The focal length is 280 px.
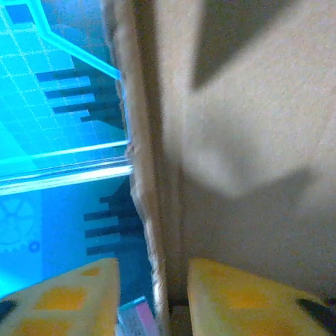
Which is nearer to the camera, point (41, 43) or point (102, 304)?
point (102, 304)

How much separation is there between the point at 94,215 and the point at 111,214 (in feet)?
0.146

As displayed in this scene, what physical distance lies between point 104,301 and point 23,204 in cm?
71.8

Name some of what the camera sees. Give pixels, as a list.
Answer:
- upright cardboard wall (261, 140)

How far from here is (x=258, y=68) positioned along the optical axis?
6.4cm

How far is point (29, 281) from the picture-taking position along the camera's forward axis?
605 millimetres

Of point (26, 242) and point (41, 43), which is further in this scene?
point (26, 242)

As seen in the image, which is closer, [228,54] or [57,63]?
[228,54]

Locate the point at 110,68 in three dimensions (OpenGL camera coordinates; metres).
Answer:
(-0.098, 0.170, -0.465)

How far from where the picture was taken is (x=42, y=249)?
2.095 feet

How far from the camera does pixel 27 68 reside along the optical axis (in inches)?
16.83

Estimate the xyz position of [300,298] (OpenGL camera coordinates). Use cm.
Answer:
(3.1, -3.1, -6.6)

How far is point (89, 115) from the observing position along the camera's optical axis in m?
0.558

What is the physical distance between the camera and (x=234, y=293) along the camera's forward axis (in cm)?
7.1

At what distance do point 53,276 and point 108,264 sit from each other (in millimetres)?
627

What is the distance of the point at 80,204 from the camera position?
27.39 inches

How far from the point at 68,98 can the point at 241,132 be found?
1.617ft

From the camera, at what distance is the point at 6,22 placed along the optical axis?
357mm
